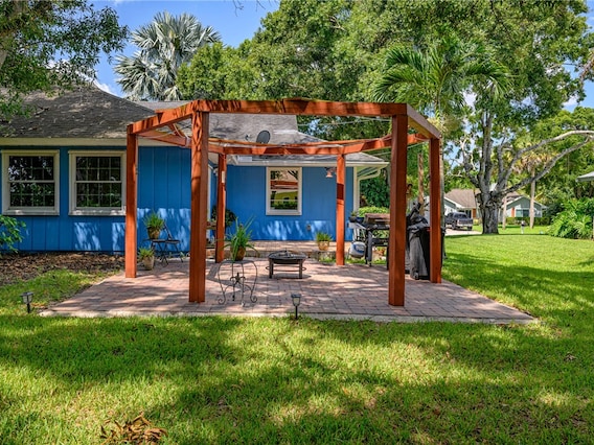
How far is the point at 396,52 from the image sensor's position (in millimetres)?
9776

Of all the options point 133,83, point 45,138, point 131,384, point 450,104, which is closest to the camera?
point 131,384

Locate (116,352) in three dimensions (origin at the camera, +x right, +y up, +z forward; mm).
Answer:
(-1556, -1123, 3584)

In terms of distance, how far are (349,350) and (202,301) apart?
234 cm

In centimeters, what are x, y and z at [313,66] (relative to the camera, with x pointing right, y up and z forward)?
(81, 787, 2099)

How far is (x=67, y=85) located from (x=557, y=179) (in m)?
39.3

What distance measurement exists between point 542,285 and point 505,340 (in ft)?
12.0

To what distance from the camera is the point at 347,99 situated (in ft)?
62.5

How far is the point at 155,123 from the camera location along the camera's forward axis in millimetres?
6179

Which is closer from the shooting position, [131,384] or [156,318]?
[131,384]

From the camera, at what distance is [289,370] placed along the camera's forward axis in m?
3.31

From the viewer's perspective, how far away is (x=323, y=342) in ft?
13.0

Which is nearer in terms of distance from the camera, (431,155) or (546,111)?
(431,155)

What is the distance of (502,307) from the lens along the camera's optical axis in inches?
215

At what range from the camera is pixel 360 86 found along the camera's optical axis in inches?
673

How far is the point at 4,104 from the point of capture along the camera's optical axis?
8.88 metres

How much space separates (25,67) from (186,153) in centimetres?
354

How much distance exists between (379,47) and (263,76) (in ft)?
19.0

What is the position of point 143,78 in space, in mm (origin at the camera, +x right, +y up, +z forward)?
(-10044, 9422, 27252)

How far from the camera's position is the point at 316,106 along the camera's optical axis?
5147mm

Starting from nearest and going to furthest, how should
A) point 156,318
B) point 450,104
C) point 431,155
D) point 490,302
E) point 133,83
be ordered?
point 156,318 → point 490,302 → point 431,155 → point 450,104 → point 133,83

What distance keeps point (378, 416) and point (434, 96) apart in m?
9.26

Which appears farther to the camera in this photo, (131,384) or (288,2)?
(288,2)
